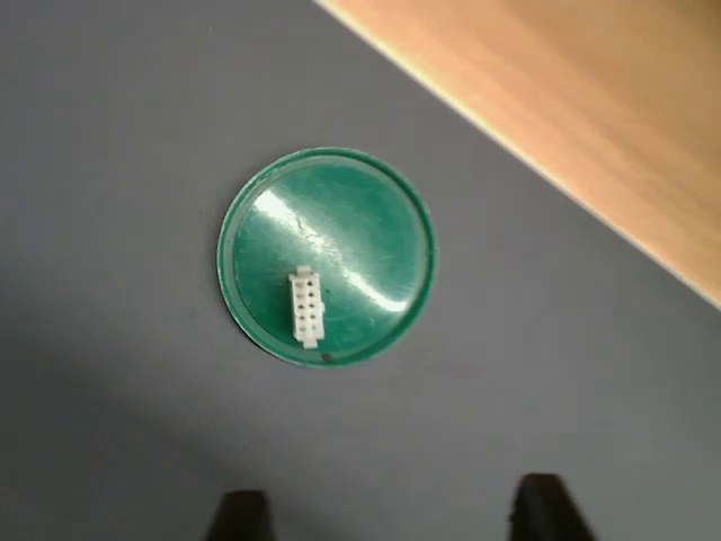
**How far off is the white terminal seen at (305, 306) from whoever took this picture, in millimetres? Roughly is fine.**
268 millimeters.

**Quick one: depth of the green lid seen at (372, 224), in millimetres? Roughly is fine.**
289 millimeters.

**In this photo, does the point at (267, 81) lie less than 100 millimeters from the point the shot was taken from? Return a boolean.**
False

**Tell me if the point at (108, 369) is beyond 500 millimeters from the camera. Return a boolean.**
False

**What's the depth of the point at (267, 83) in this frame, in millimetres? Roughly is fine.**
284 millimeters.

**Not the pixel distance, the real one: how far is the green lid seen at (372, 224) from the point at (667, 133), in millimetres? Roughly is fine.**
143 millimeters.

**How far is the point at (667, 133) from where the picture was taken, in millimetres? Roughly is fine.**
314 millimeters.

